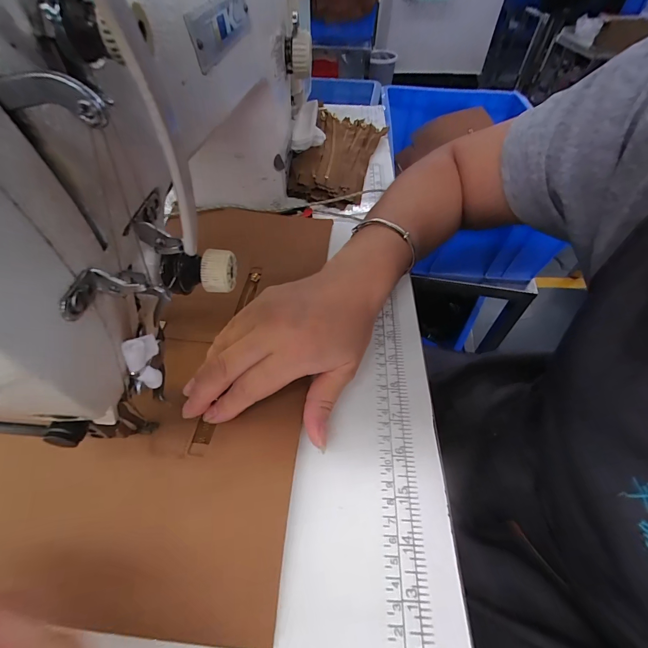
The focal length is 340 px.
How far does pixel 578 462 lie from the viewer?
0.239 m

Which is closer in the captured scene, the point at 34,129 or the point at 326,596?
the point at 34,129

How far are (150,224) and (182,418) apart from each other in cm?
15.3

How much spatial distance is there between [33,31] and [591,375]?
12.45 inches

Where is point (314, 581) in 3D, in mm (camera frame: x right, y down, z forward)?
(-5, 145, 189)

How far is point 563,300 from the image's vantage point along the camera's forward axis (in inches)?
50.11

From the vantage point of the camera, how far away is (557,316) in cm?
128.3

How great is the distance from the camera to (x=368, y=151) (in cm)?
48.3

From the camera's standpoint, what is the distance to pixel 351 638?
0.174 metres

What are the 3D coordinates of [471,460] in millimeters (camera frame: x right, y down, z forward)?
(182, 168, 412)

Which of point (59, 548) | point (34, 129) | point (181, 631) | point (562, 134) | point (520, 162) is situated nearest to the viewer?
point (34, 129)

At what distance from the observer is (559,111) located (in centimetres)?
26.1

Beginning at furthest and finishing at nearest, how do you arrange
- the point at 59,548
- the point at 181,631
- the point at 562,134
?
the point at 562,134
the point at 59,548
the point at 181,631

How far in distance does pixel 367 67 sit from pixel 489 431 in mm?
2363

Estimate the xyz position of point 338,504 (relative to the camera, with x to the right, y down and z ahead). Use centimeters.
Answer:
(0.9, 11.4, 21.2)

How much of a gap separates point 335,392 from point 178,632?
0.485 ft

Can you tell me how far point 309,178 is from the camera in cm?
42.2

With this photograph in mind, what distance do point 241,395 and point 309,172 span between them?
324mm

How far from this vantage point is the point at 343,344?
0.230 meters

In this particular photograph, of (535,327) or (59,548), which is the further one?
(535,327)

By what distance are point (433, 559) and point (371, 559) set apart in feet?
0.119

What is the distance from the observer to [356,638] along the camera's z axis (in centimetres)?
17.4

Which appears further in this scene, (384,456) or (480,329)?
(480,329)
